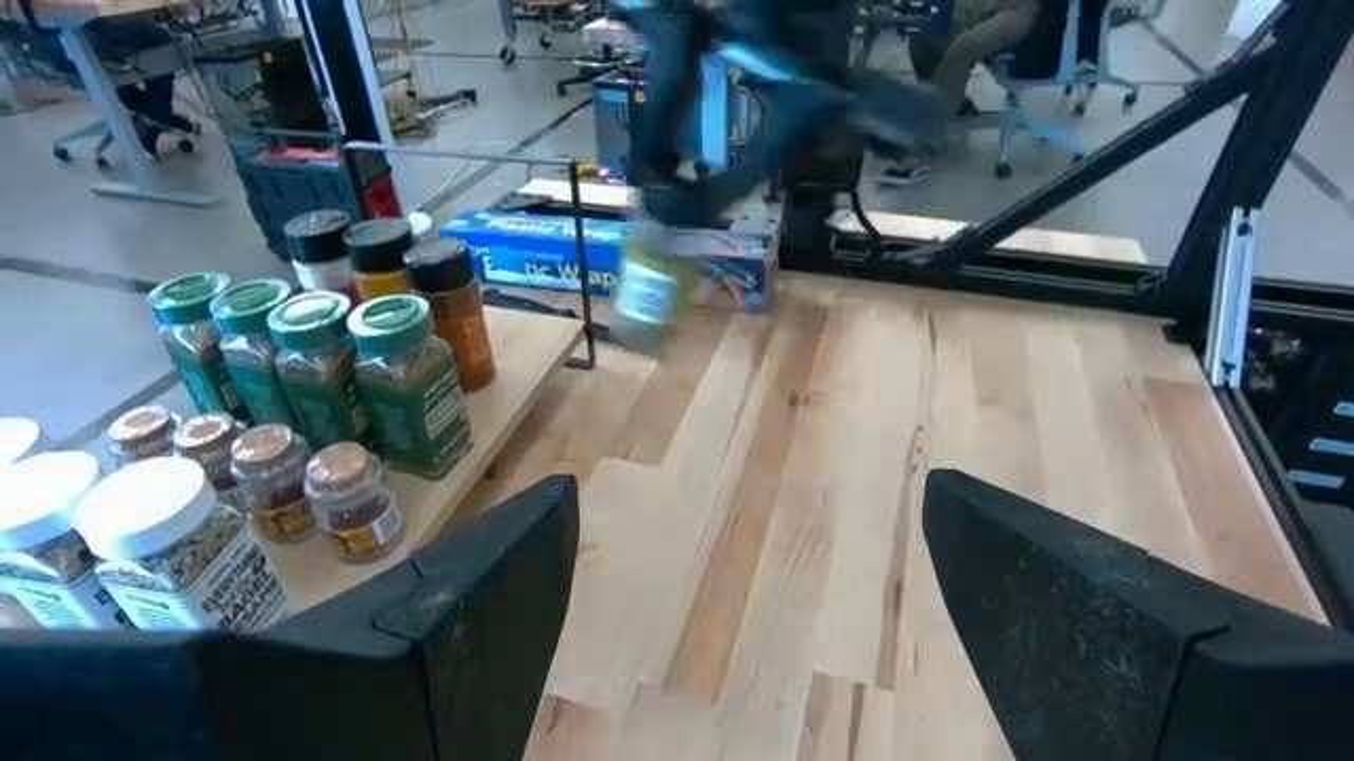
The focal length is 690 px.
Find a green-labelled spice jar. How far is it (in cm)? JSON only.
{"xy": [180, 297], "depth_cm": 40.3}
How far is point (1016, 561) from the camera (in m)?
0.080
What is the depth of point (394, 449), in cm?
41.7
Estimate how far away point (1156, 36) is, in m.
4.481
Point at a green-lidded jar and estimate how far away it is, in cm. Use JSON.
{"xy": [407, 358], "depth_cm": 38.0}
